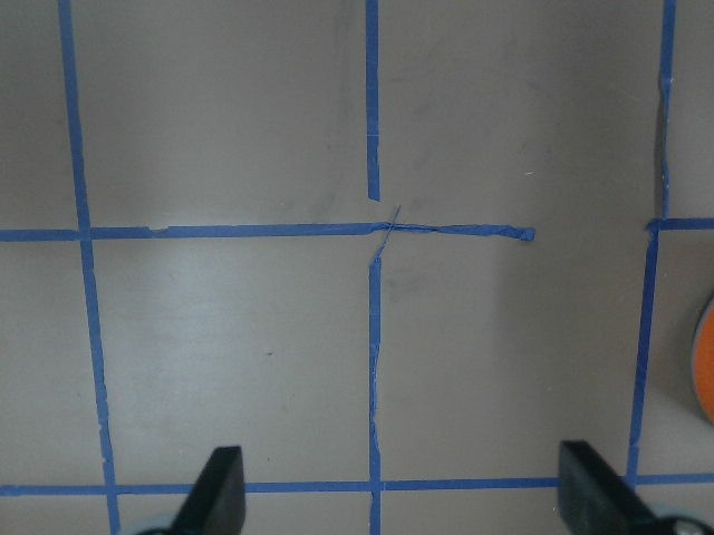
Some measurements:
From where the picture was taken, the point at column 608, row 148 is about 42.3 cm away.
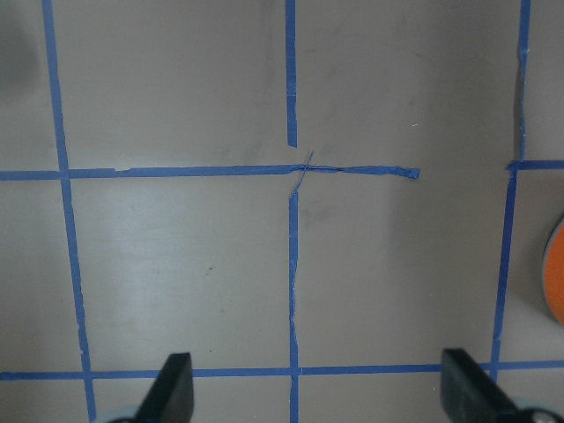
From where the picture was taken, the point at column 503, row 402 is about 11.1 cm away.
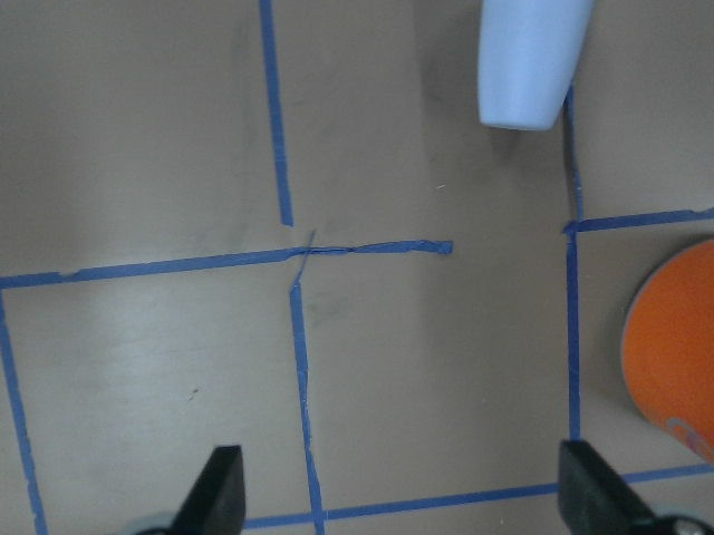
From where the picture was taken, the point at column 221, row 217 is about 42.0 cm away.
